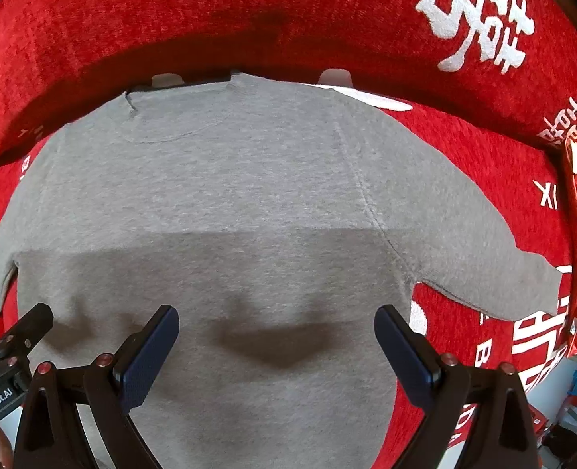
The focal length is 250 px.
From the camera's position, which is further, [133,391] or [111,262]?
[111,262]

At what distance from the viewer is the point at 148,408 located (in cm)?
15.0

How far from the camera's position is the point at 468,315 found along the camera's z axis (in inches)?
8.04

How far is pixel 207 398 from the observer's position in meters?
0.162

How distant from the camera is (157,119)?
223 millimetres

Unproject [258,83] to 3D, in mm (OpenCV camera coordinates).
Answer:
(-31, -166, 232)

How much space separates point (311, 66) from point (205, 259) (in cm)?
23.6

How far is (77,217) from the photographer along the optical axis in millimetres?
181

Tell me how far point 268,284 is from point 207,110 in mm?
186

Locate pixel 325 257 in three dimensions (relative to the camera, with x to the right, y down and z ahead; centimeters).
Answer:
(3.0, 1.9, 19.5)

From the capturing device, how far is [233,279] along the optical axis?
182mm

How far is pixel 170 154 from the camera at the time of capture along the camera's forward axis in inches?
8.00

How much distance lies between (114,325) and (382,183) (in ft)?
0.912

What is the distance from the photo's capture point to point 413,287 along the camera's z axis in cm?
19.7

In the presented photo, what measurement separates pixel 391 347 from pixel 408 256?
129mm

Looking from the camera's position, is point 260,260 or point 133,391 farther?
point 260,260

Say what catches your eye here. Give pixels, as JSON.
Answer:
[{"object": "cover", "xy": [480, 166]}]

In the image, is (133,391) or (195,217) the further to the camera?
(195,217)
